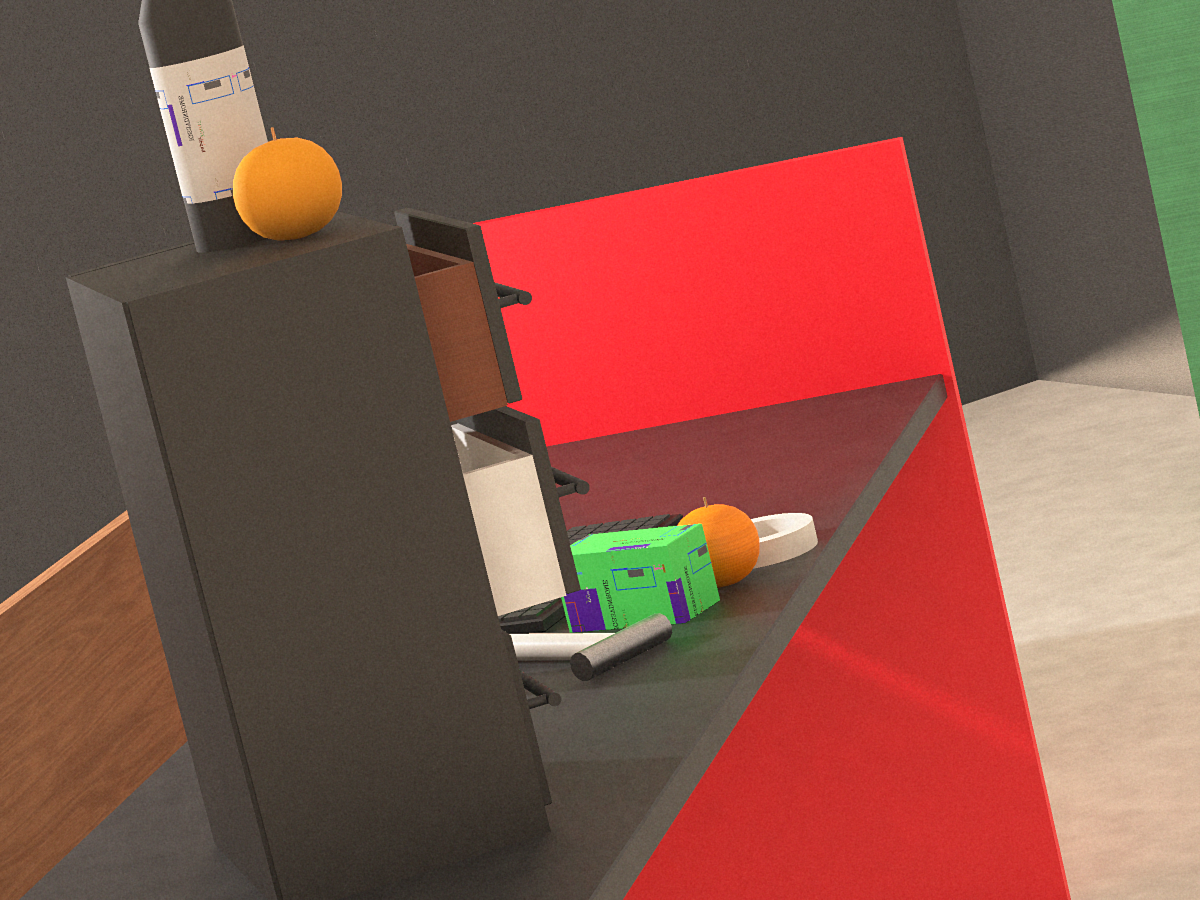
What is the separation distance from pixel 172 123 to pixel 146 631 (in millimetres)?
1143

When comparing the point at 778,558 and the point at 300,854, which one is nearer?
the point at 300,854

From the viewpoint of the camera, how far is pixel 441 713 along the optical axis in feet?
10.087

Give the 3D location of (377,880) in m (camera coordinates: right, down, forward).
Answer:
(-0.171, 0.331, 3.075)

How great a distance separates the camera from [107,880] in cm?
327.5

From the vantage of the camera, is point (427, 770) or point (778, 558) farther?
point (778, 558)

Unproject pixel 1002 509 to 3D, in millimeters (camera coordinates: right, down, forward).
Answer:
(678, 100, 6736)

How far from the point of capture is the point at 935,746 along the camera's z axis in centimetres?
466.7

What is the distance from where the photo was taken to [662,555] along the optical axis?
3665 millimetres

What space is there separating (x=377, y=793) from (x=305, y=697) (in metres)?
0.096

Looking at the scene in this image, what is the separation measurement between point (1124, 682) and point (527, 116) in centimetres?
211.2

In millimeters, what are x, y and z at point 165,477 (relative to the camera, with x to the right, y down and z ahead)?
(-326, 21, 3006)

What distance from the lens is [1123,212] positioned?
728.8cm

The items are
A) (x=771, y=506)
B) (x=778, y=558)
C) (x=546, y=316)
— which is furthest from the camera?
(x=546, y=316)

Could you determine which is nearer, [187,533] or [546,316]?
[187,533]

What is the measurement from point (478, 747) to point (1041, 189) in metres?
4.587

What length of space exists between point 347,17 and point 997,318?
4.765 feet

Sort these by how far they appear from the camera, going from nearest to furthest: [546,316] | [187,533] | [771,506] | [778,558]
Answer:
[187,533] → [778,558] → [771,506] → [546,316]

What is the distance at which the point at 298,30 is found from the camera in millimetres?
7031

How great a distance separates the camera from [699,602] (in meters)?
3.698

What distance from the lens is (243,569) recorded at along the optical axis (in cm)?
301.6

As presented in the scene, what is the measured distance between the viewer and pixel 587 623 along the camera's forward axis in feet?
12.234

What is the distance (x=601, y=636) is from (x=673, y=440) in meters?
0.968
